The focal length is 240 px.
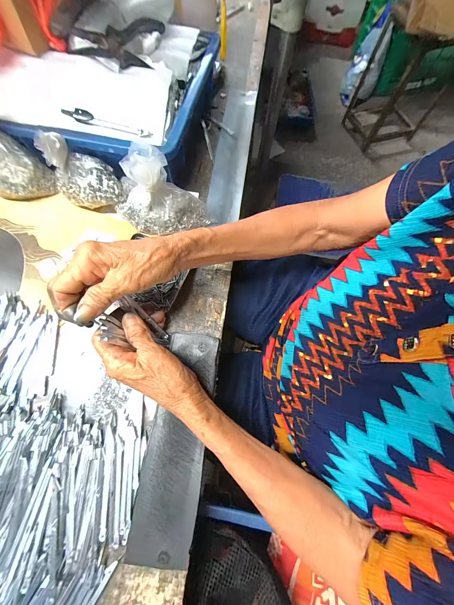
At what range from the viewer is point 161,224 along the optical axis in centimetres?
34.1

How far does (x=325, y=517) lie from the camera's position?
0.681 feet

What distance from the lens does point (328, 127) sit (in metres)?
1.40

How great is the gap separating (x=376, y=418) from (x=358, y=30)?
2472 mm

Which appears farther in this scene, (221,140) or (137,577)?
(221,140)

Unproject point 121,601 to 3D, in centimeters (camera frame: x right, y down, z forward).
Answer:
(-9.4, 26.7, 21.8)

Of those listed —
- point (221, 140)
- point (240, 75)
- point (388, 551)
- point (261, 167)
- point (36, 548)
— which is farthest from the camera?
point (261, 167)

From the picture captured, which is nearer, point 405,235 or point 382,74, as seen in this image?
point 405,235

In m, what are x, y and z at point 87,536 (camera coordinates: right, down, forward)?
(-0.128, 0.214, 0.222)

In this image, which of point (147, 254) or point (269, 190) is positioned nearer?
point (147, 254)

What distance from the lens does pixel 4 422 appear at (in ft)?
0.80

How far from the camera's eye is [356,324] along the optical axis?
240 mm

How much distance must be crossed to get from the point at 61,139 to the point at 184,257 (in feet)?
0.81

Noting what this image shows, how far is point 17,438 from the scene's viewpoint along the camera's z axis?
23.4cm

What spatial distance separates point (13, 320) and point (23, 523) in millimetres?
210

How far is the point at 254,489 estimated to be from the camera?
21.0 cm

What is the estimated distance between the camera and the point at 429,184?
0.20 metres

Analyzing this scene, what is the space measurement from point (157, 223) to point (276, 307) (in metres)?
0.22

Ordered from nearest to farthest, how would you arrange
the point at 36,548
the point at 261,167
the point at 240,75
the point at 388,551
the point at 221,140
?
the point at 388,551, the point at 36,548, the point at 221,140, the point at 240,75, the point at 261,167

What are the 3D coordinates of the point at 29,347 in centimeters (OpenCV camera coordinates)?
(-23.9, 5.4, 29.4)

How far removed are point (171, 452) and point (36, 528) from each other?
0.12 m

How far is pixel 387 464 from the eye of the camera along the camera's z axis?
176 mm

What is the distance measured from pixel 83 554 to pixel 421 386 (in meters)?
0.32
